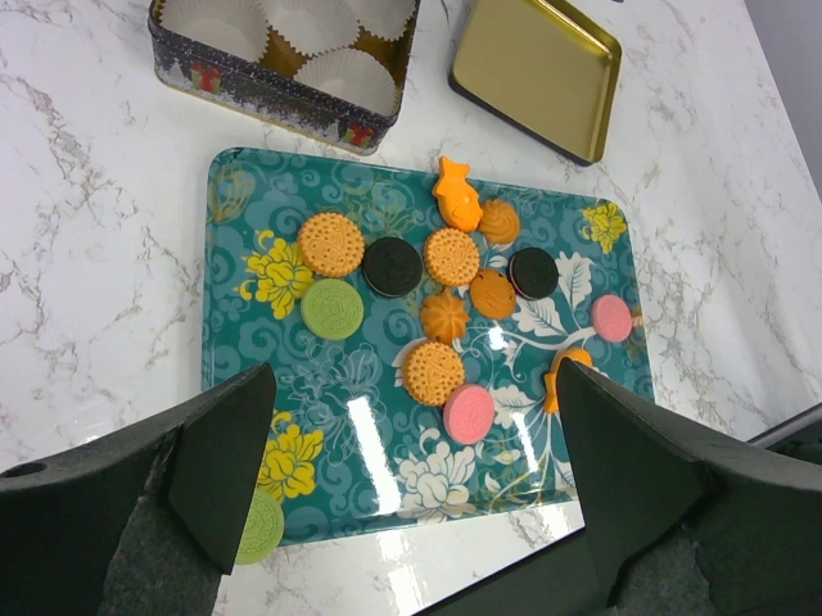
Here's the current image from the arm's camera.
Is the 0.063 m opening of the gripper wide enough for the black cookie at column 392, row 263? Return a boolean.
True
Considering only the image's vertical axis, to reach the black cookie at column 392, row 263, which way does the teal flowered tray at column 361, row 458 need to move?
Up.
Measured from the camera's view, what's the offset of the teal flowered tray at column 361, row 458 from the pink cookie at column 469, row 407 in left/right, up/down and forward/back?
Left 0.077 m, down 0.031 m and back 0.024 m.
